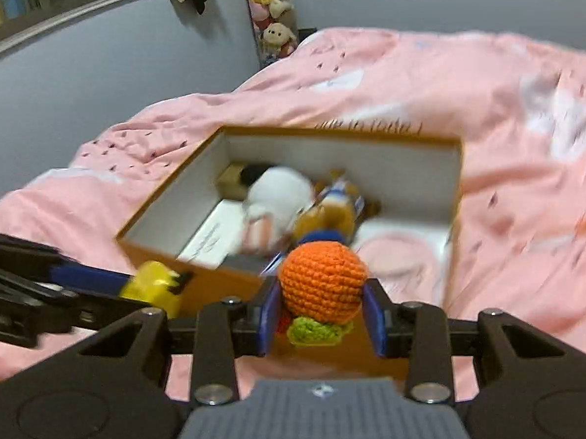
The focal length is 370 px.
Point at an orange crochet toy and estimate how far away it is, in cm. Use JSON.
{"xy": [322, 278], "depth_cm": 13.0}
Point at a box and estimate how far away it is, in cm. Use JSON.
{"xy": [413, 173], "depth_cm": 40.7}
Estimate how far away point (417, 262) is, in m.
0.316
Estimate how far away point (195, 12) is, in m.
1.681
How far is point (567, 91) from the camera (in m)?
0.538
